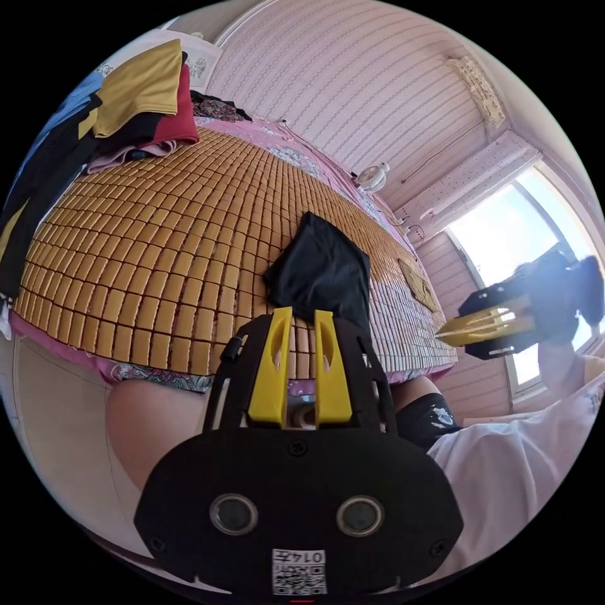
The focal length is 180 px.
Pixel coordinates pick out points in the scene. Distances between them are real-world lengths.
What's the straight distance from the point at (215, 217) over to the point at (171, 215)?

8.8 cm

Which lies at a shorter distance from the camera: the point at (430, 278) or the point at (229, 301)?

The point at (229, 301)

Please give distance of the point at (196, 258) from the point at (457, 236).

254.9 cm

how much behind the point at (215, 217) is the point at (383, 159)

126.9 cm

Work out whether the point at (457, 236) or the point at (196, 258) is the more distant one.

The point at (457, 236)

